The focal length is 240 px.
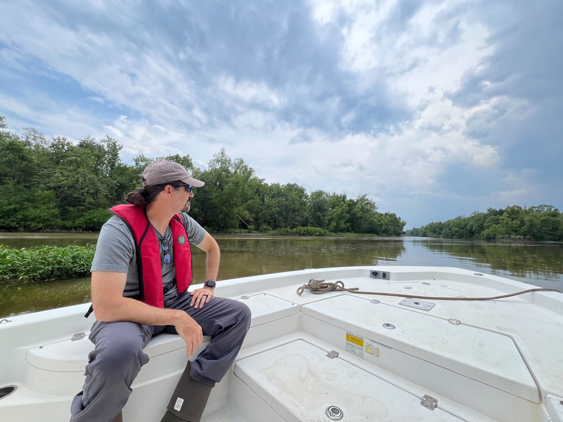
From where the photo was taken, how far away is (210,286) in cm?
143

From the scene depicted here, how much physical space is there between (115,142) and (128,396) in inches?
1327

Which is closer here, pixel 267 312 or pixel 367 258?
pixel 267 312

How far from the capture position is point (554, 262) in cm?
1256

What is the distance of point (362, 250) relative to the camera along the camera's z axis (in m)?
15.6

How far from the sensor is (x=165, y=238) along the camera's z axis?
1252 mm

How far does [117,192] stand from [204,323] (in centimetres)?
3046

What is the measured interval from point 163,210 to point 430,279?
9.19ft

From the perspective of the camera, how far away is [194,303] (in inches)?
49.1

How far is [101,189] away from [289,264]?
922 inches

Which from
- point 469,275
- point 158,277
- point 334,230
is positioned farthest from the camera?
point 334,230

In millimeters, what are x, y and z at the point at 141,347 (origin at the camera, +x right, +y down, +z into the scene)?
(-502, 489, 868)

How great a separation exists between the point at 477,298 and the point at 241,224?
32.6 meters

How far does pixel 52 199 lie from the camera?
67.5ft

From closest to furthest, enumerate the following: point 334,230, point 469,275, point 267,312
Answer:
1. point 267,312
2. point 469,275
3. point 334,230

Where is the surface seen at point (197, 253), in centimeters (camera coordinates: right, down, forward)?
(-334, 169, 968)

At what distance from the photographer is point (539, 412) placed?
84 cm

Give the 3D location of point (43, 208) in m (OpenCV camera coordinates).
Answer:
(-18.91, -0.17, 19.28)

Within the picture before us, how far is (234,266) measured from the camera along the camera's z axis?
7.79 meters

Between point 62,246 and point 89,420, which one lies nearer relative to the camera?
point 89,420

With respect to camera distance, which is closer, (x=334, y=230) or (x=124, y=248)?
(x=124, y=248)

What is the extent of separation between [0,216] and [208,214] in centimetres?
1682

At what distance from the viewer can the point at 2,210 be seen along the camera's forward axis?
1784cm
